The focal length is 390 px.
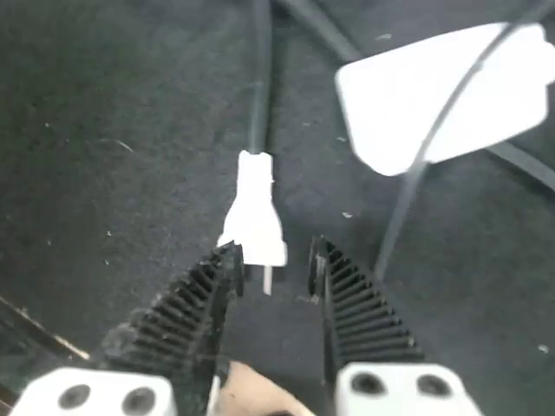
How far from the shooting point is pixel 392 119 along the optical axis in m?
0.117

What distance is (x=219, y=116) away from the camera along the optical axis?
0.130 meters

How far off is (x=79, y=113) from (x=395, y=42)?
0.339 feet

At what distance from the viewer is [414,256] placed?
0.494 ft

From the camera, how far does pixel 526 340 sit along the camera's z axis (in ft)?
0.545

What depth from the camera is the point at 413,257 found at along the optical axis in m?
0.151

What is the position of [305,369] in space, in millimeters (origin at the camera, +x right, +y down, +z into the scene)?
(15, 75, 177)

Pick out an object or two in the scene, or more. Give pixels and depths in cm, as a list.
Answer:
- white two-prong plug (253, 220): 14.4 cm
- socket (437, 95): 11.3 cm

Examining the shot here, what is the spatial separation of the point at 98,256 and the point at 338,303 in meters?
0.102

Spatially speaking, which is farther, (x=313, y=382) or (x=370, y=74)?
(x=313, y=382)

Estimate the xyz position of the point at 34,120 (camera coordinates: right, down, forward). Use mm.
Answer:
(-80, -28, 132)

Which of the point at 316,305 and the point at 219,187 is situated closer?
the point at 219,187

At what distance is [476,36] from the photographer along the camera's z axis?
107mm

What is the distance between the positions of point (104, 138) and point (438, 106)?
0.351 ft

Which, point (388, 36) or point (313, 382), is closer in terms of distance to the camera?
point (388, 36)

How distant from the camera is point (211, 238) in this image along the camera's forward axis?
15.0 centimetres

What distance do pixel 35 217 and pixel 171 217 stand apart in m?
0.051

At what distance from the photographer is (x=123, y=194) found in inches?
5.64
